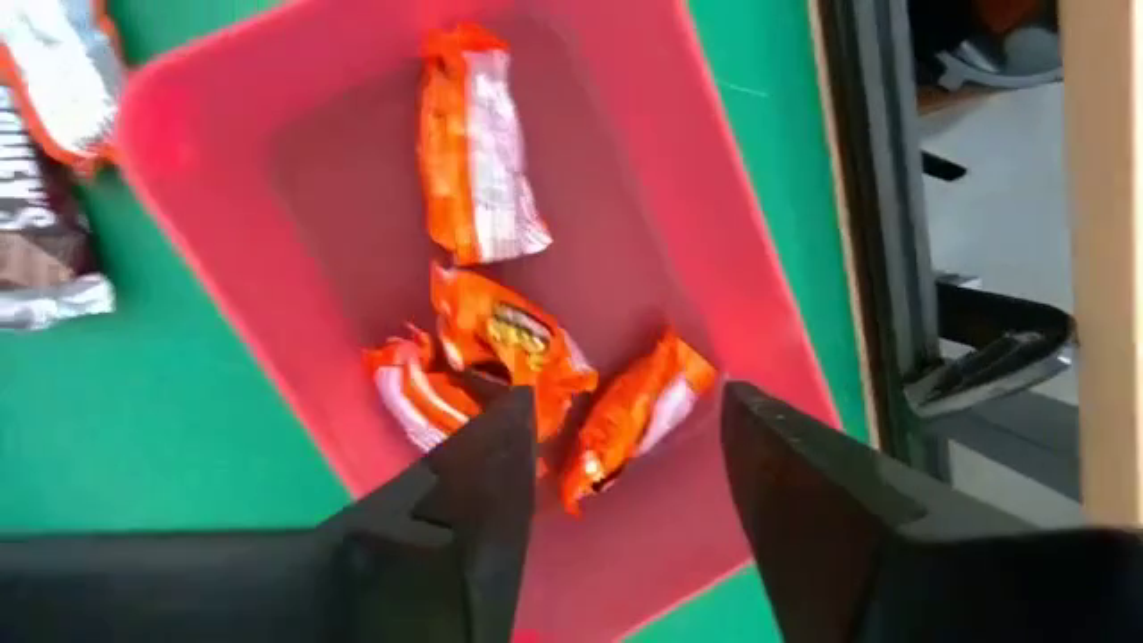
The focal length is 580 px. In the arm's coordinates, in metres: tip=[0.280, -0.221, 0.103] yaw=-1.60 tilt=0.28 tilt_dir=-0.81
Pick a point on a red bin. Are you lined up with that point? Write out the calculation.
Red bin: pixel (715, 215)
Where the gripper would land: (555, 341)
Offset right in the image ≈ 0.044 m
Offset up in the image ≈ 0.039 m
Image right, in the arm's axes = (cos(yaw), sin(yaw)) = (cos(-1.60), sin(-1.60)) = (-0.029, -1.000)
Image up, in the arm's axes = (-sin(yaw), cos(yaw)) = (1.000, -0.029)
Move = offset right · image right + offset up · image up = 0.044 · (-0.029, -1.000) + 0.039 · (1.000, -0.029) = (0.038, -0.045) m
New position = tip + move = (0.280, -0.221) + (0.038, -0.045) = (0.318, -0.266) m
Length of the move = √(0.038² + (-0.045)²) = 0.059 m
Lined up (within 0.02 m)? 0.059 ≥ 0.02, so no
